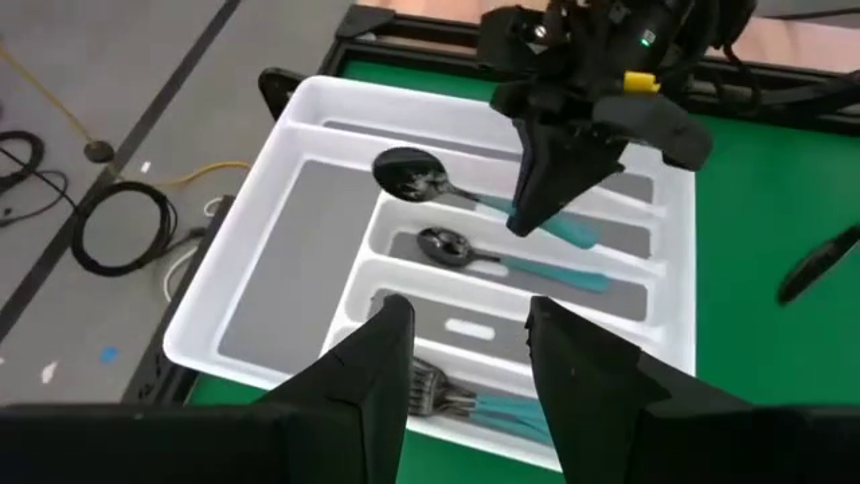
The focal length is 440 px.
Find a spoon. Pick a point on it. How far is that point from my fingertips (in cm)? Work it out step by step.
Where the fingertips would meet: pixel (473, 322), depth ≈ 11.0 cm
Spoon: pixel (444, 244), depth ≈ 39.0 cm
Ahead = object depth - fingertip depth = 39.0 - 11.0 = 28.0 cm
Right of the fingertips ≈ 0.0 cm
Down from the fingertips ≈ -2.1 cm
Total distance = √(ahead² + right² + down²) = √(28.0² + 0.0² + (-2.1)²) = 28.1 cm
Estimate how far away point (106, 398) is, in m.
1.225
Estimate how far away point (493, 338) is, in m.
0.368
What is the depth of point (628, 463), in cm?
6.4
